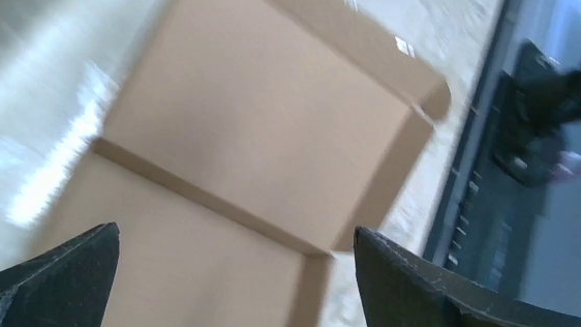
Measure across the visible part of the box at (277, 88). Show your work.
Actual span ~ 20.2 cm
Opposite edges: (157, 29), (415, 157)
Span in the image = sqrt((415 - 157)**2 + (157 - 29)**2) = 288 px
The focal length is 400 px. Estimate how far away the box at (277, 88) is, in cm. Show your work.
Depth = focal length * actual span / span in the image = 400 * 20.2 / 288 = 28.1 cm
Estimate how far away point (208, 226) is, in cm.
30.1
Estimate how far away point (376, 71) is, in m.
0.294
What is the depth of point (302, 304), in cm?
31.6
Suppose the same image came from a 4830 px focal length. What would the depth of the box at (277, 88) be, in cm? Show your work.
Depth = focal length * actual span / span in the image = 4830 * 20.2 / 288 = 338.8 cm
